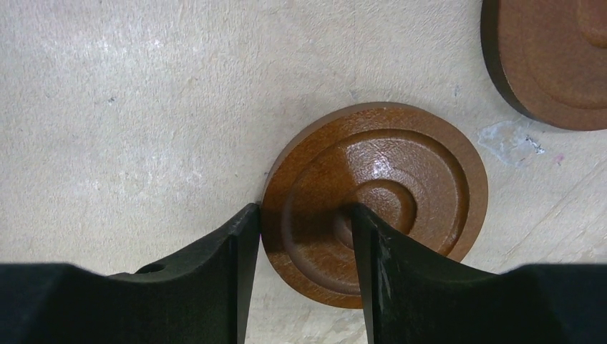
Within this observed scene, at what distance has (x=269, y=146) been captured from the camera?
14.1cm

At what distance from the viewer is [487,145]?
0.149 metres

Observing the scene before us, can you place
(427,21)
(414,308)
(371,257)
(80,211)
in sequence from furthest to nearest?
(80,211) → (427,21) → (371,257) → (414,308)

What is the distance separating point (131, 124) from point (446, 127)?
13.5 centimetres

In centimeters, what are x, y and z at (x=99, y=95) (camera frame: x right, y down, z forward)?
(-8.6, -3.3, 12.6)

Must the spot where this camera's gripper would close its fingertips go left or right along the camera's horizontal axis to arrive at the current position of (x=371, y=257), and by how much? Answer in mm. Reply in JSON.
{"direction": "right", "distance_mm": 22}

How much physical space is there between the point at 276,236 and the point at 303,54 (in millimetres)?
81

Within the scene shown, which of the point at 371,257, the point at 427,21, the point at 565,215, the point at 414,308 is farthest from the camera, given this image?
the point at 565,215

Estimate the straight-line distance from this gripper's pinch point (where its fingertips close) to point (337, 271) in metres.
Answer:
0.037

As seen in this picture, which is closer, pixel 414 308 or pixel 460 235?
pixel 414 308

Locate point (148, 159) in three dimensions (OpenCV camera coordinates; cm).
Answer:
(-7.2, -0.8, 13.8)

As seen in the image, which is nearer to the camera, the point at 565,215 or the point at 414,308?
the point at 414,308

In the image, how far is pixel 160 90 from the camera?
127 mm

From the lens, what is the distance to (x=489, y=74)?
135 mm

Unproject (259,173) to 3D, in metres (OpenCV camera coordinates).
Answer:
(-0.023, -0.002, 0.145)

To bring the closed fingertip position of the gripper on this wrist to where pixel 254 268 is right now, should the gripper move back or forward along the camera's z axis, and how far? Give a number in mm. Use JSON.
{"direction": "back", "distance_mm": 19}

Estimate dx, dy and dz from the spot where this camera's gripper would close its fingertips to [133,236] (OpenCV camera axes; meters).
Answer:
(-0.086, 0.014, 0.004)

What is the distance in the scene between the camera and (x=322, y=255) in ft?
0.505

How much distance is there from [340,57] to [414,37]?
32 millimetres

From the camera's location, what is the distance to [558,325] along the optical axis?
0.031 meters

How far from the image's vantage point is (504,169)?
155mm

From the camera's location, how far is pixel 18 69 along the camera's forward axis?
0.120 meters

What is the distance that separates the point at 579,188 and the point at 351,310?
0.464ft

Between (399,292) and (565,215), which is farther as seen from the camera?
(565,215)

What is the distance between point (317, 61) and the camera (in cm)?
12.8

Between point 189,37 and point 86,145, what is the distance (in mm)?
66

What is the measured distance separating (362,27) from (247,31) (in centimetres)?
4.6
